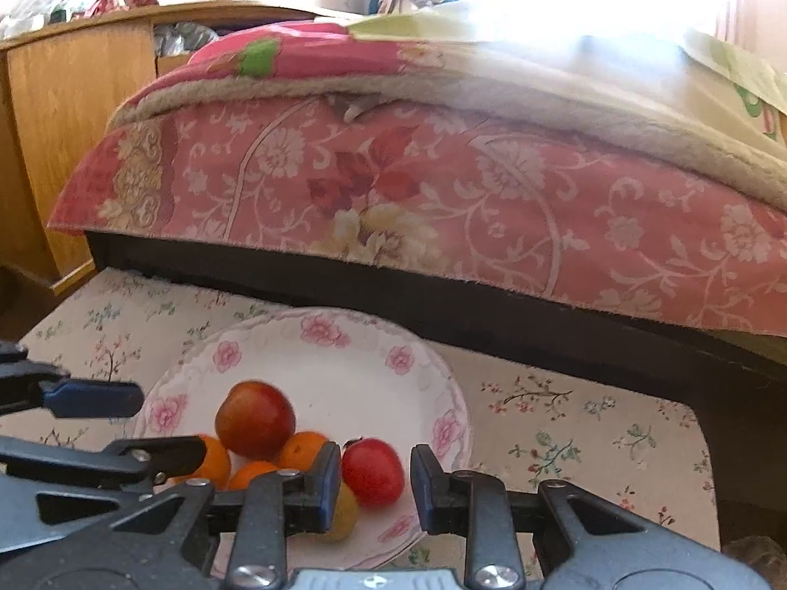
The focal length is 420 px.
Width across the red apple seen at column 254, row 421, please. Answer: Looks like 38 mm.
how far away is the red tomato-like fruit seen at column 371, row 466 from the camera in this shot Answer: 187 mm, roughly.
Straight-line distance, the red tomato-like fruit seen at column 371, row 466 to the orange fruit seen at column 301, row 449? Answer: About 35 mm apart.
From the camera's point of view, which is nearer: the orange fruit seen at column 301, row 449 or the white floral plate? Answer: The orange fruit, by the look of it.
